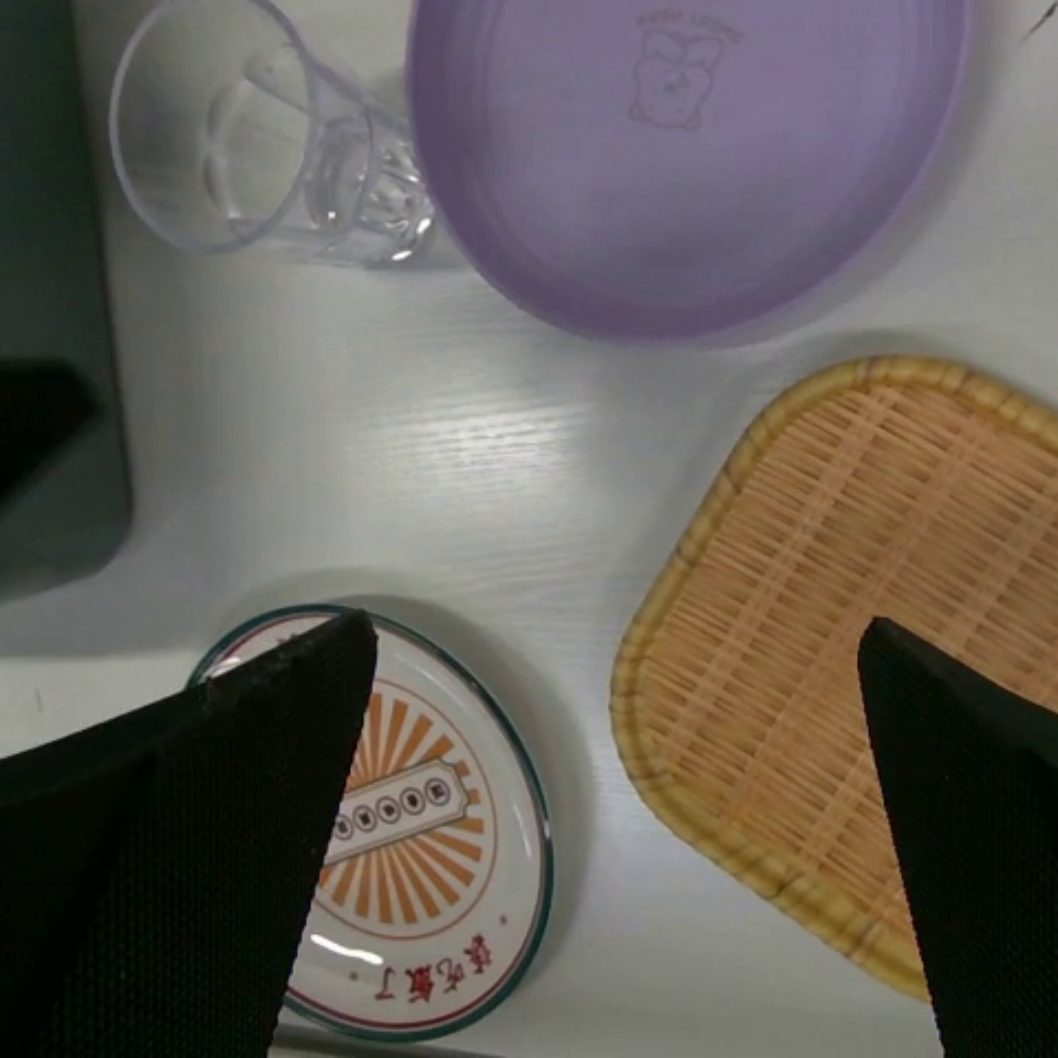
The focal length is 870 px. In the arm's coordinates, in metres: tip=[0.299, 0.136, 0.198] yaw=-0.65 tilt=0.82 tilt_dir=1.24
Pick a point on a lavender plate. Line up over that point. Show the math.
Lavender plate: pixel (655, 175)
Spot straight below the gripper: (790, 529)
Gap right in the image ≈ -0.052 m
Gap up in the image ≈ 0.129 m
Image right, in the arm's axes = (cos(yaw), sin(yaw)) = (cos(-0.65), sin(-0.65)) = (0.796, -0.605)
Image up, in the arm's axes = (-sin(yaw), cos(yaw)) = (0.605, 0.796)
Move = gap right · image right + gap up · image up = -0.052 · (0.796, -0.605) + 0.129 · (0.605, 0.796) = (0.037, 0.134) m
Target = tip + move = (0.299, 0.136) + (0.037, 0.134) = (0.336, 0.270) m
Distance to move = √(0.037² + 0.134²) = 0.139 m
Lined up before the move (within 0.02 m)? 0.139 ≥ 0.02, so no
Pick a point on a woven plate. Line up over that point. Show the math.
Woven plate: pixel (904, 490)
Spot straight below the gripper: (790, 529)
Gap right in the image ≈ 0.039 m
Gap up in the image ≈ 0.015 m
Image right, in the arm's axes = (cos(yaw), sin(yaw)) = (cos(-0.65), sin(-0.65)) = (0.796, -0.605)
Image up, in the arm's axes = (-sin(yaw), cos(yaw)) = (0.605, 0.796)
Move = gap right · image right + gap up · image up = 0.039 · (0.796, -0.605) + 0.015 · (0.605, 0.796) = (0.040, -0.012) m
Target = tip + move = (0.299, 0.136) + (0.040, -0.012) = (0.339, 0.124) m
Distance to move = √(0.040² + (-0.012)²) = 0.042 m
Lined up before the move (within 0.02 m)? 0.042 ≥ 0.02, so no
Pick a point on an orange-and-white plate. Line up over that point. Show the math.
Orange-and-white plate: pixel (430, 913)
Spot straight below the gripper: (790, 529)
Gap right in the image ≈ -0.159 m
Gap up in the image ≈ -0.180 m
Image right, in the arm's axes = (cos(yaw), sin(yaw)) = (cos(-0.65), sin(-0.65)) = (0.796, -0.605)
Image up, in the arm's axes = (-sin(yaw), cos(yaw)) = (0.605, 0.796)
Move = gap right · image right + gap up · image up = -0.159 · (0.796, -0.605) + (-0.180) · (0.605, 0.796) = (-0.235, -0.047) m
Target = tip + move = (0.299, 0.136) + (-0.235, -0.047) = (0.064, 0.089) m
Distance to move = √((-0.235)² + (-0.047)²) = 0.240 m
Lined up before the move (within 0.02 m)? 0.240 ≥ 0.02, so no
